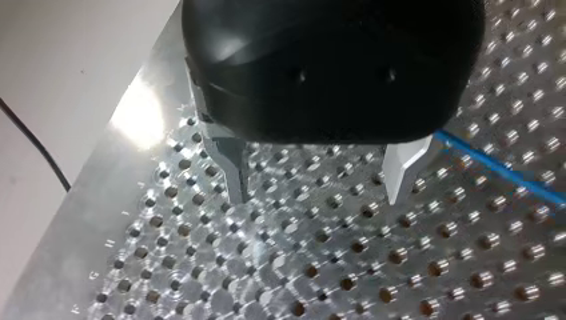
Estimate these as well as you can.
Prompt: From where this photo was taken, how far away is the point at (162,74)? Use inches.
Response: 12 inches

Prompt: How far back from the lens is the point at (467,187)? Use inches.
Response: 9 inches

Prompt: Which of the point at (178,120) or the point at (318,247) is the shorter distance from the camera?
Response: the point at (318,247)

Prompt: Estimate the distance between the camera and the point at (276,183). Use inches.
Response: 9 inches

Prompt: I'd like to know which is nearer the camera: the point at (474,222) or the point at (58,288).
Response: the point at (474,222)

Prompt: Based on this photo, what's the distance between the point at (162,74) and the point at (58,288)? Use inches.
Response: 6 inches

